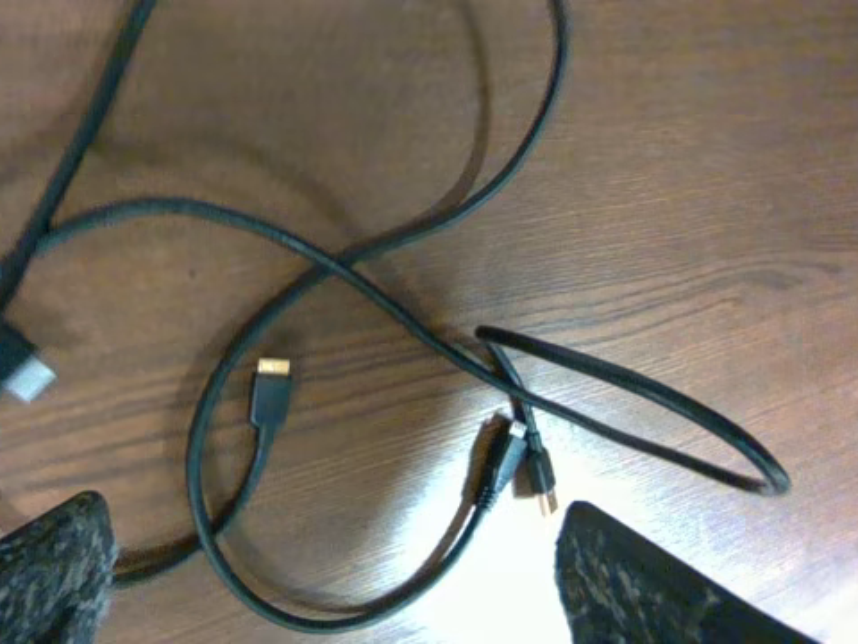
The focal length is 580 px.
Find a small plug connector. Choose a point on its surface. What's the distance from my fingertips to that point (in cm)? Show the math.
Where the fingertips would meet: at (340, 529), depth ≈ 9.5 cm
Small plug connector: at (510, 448), depth ≈ 27.5 cm
Forward = object depth - fingertip depth = 27.5 - 9.5 = 18.0 cm
Right of the fingertips ≈ 7.9 cm
Down from the fingertips ≈ 2.5 cm
Straight-line distance = √(forward² + right² + down²) = √(18.0² + 7.9² + 2.5²) = 19.8 cm
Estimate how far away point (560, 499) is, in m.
0.301
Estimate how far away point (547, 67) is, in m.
0.280
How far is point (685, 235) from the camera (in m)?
0.321
